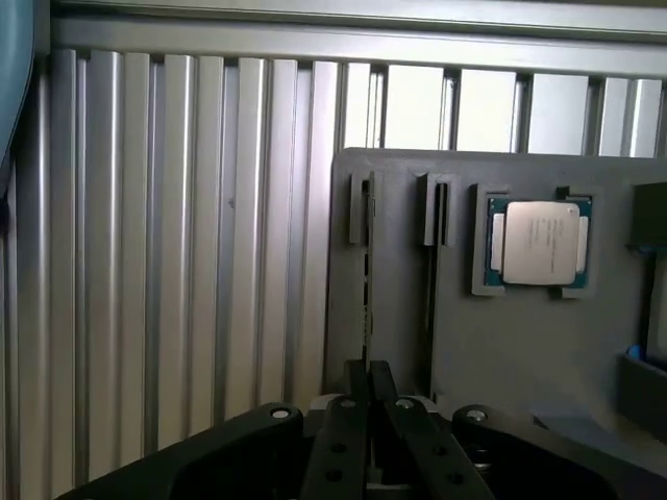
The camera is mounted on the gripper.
Tell me how far it is between pixel [451, 361] and pixel [263, 209].
[1] 6.1 cm
[2] 13.4 cm
Answer:
[2]
What's the camera depth reading for pixel [263, 209]?
[1] 10.4 cm
[2] 22.7 cm
Answer:
[2]
Depth estimate for pixel [356, 60], please.
[1] 22.0 cm
[2] 56.1 cm
[3] 35.1 cm
[4] 89.5 cm
Answer:
[1]
